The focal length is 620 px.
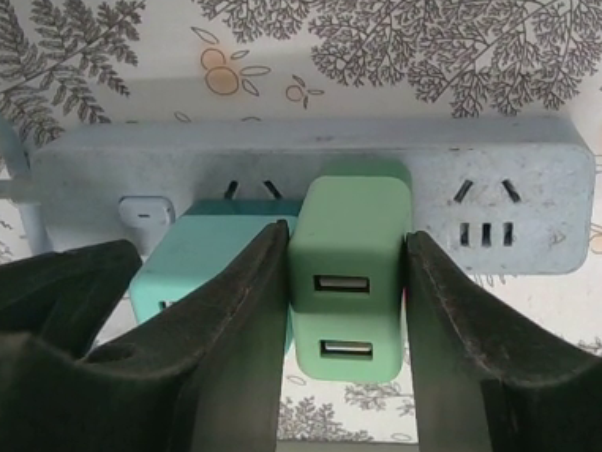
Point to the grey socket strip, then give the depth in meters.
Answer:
(511, 188), 0.173 meters

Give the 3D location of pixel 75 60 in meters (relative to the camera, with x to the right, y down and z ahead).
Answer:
(-0.077, -0.056, 0.213)

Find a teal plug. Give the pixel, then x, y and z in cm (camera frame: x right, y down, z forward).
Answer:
(185,255), at (-2.9, 0.7, 16.4)

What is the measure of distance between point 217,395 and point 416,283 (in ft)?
0.186

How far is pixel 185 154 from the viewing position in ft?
0.621

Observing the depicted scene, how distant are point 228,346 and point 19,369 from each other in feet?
0.150

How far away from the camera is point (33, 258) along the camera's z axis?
0.172 meters

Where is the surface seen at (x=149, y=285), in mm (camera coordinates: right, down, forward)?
(-37, 14, 158)

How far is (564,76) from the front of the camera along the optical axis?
180mm

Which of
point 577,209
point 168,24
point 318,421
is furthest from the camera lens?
point 318,421

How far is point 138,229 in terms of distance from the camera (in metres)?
0.207

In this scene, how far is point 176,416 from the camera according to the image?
0.211 feet

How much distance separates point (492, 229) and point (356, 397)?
0.111m

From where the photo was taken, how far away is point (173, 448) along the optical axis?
0.210ft

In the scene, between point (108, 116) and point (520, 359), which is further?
point (108, 116)

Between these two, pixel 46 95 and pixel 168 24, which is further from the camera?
pixel 46 95

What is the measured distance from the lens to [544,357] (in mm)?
73

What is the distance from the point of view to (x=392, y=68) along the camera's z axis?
191 millimetres

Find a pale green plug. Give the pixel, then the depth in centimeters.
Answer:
(349, 277), 13.8 centimeters

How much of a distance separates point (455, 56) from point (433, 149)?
3.5 centimetres
